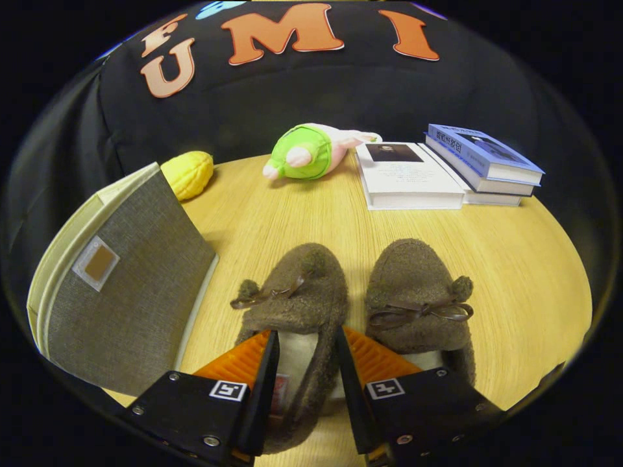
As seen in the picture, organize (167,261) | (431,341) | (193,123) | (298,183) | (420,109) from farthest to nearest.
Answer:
(193,123), (420,109), (298,183), (167,261), (431,341)

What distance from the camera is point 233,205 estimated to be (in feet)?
1.332

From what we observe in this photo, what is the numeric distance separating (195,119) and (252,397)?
0.820m

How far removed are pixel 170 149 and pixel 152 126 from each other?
160 mm

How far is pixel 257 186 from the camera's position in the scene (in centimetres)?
44.5

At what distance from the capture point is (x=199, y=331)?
0.206m

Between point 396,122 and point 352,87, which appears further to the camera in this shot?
point 396,122

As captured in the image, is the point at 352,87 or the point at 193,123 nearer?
the point at 352,87

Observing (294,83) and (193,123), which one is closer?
(294,83)

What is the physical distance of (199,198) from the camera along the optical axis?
461 millimetres

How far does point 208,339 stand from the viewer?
0.197m

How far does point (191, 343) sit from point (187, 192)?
0.387 metres

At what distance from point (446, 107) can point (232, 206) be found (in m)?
0.704

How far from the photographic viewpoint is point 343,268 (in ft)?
0.834

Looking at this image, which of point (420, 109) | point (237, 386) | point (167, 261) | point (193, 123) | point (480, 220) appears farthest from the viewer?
point (193, 123)

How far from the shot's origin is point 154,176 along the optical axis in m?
0.169

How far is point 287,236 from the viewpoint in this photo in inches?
12.39

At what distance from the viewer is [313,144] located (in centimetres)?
33.7

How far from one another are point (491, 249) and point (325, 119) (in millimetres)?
575

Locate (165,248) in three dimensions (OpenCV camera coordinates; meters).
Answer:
(-0.155, 0.016, 0.189)

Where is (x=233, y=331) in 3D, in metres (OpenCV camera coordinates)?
(-0.088, 0.126, 0.205)

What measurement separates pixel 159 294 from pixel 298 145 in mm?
327

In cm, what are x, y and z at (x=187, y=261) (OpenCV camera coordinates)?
(-15.1, 3.8, 22.5)
